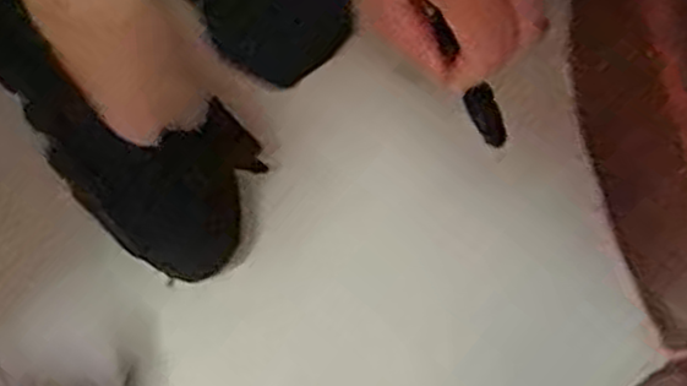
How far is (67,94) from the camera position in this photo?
454 mm

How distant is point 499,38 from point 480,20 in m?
0.012

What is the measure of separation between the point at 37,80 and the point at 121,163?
0.065 metres

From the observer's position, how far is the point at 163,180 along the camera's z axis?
470 mm

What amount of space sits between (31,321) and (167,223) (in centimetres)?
9.7

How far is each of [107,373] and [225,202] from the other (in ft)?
0.378

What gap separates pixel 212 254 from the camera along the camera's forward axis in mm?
477

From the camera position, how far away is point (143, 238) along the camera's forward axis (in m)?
0.465

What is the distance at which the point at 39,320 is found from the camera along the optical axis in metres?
0.474

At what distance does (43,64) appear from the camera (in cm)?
45.0

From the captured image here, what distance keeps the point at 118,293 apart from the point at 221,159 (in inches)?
3.89

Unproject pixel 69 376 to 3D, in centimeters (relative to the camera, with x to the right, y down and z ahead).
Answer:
(-15.1, 10.2, 46.5)

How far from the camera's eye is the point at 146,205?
466 millimetres

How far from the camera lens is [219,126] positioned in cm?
48.0

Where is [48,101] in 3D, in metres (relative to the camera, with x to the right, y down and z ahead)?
(-0.162, -0.050, 0.452)

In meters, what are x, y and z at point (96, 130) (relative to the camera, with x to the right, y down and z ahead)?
(-0.137, -0.034, 0.460)

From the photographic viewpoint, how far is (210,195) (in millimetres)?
480
